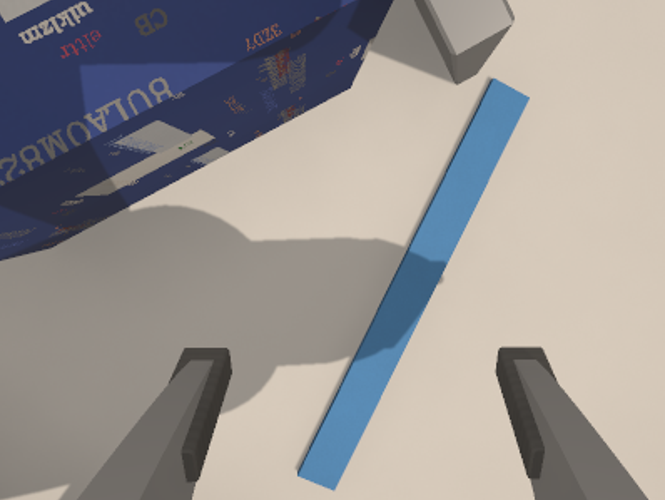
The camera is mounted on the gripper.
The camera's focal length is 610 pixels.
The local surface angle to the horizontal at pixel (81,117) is 0 deg.
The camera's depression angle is 83 deg.
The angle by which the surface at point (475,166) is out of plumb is 90 deg.
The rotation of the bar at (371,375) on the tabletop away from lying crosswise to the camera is 64 deg.
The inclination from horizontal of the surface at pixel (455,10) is 16 deg.
